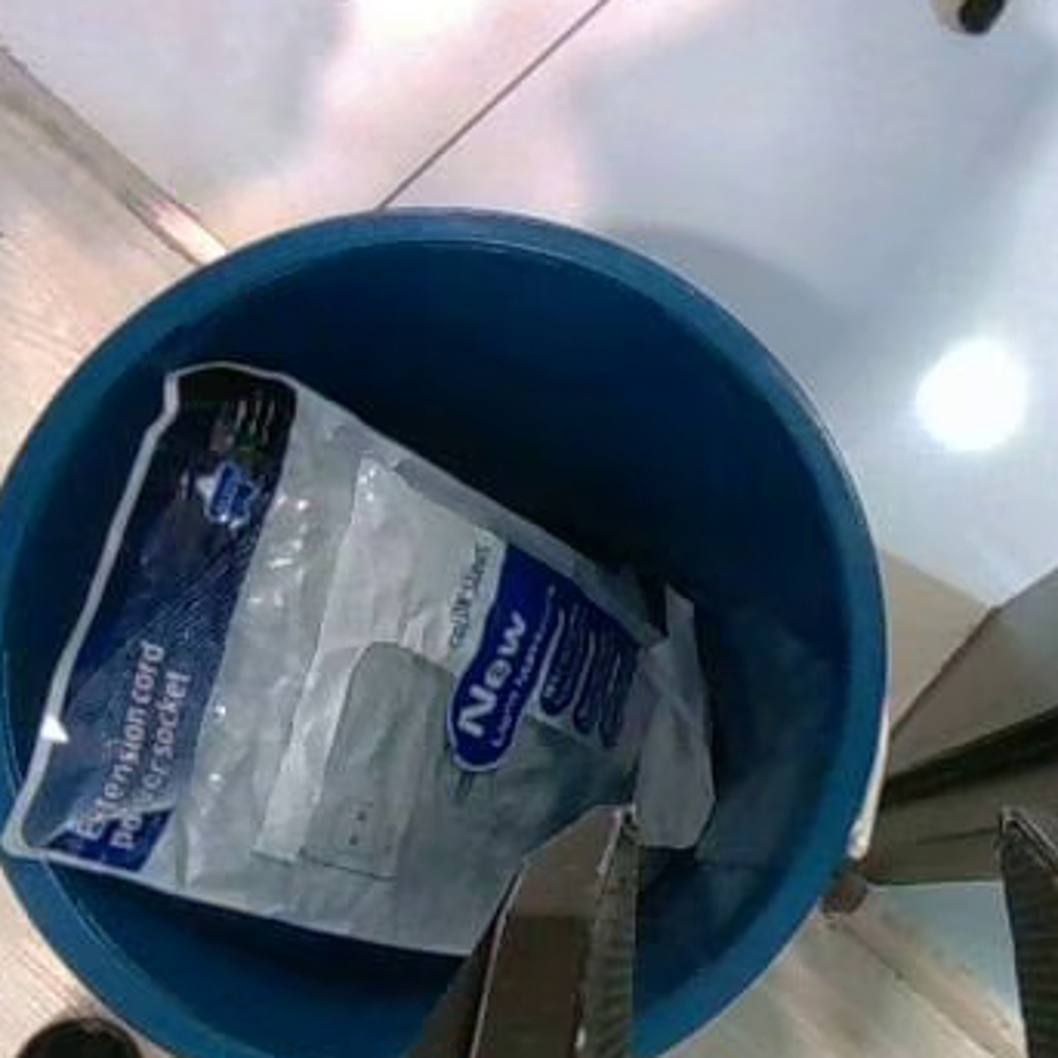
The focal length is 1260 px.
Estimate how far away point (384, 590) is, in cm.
47.7
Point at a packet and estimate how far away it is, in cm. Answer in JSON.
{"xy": [350, 714], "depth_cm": 46.7}
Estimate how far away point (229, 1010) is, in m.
0.414
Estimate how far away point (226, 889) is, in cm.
43.4
